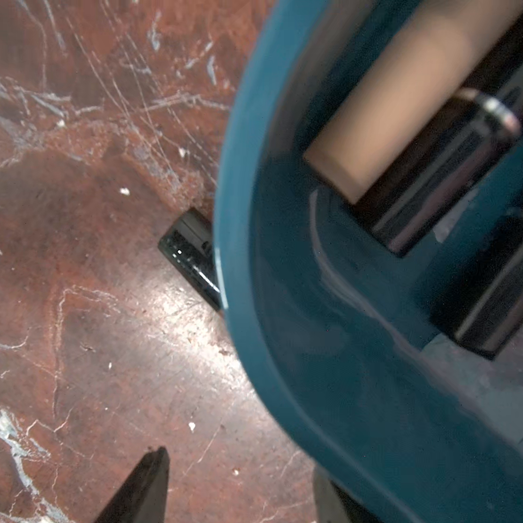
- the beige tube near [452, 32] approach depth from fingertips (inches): 1.2
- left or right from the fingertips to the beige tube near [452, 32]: right
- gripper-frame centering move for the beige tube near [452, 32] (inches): right by 1.9, up by 4.1
